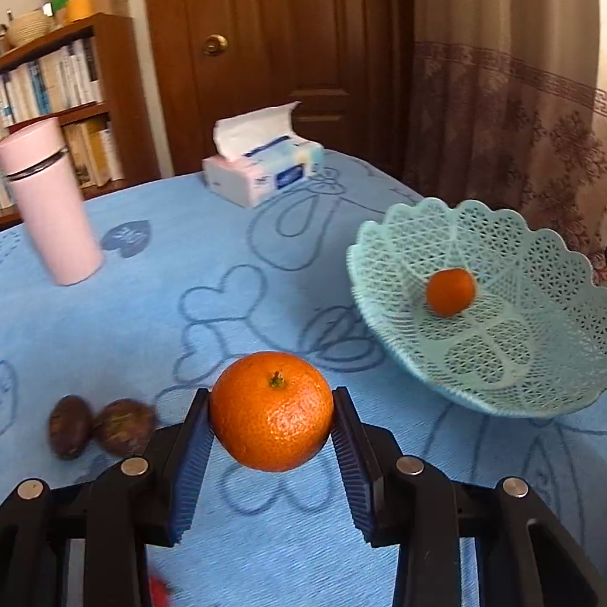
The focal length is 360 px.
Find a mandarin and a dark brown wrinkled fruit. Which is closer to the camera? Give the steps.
Mandarin: pixel (270, 401), depth ≈ 9.9 cm
Dark brown wrinkled fruit: pixel (71, 416), depth ≈ 18.7 cm
Comparison: 9.9 < 18.7
Answer: mandarin
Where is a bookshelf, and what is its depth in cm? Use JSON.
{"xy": [114, 41], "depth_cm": 71.9}
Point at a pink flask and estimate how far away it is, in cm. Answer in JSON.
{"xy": [36, 163], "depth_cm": 24.2}
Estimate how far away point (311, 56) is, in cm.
91.2
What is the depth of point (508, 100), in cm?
57.5
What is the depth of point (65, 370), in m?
0.245
